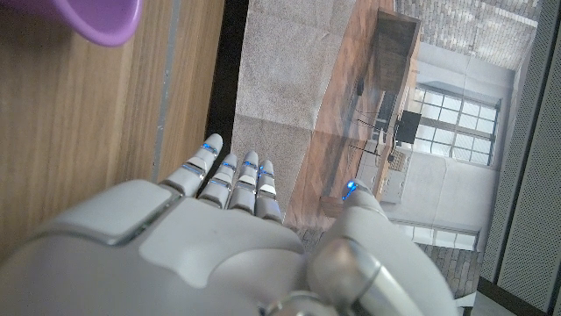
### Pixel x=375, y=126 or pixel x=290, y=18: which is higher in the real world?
It's pixel x=375, y=126.

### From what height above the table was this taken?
It's 11.7 centimeters up.

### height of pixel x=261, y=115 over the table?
It's 13.1 centimeters up.

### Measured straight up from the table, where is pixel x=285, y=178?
Its height is 21.8 centimeters.

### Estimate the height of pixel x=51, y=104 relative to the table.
Its height is 0.0 centimeters.

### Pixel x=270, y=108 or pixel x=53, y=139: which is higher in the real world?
Pixel x=270, y=108 is higher.

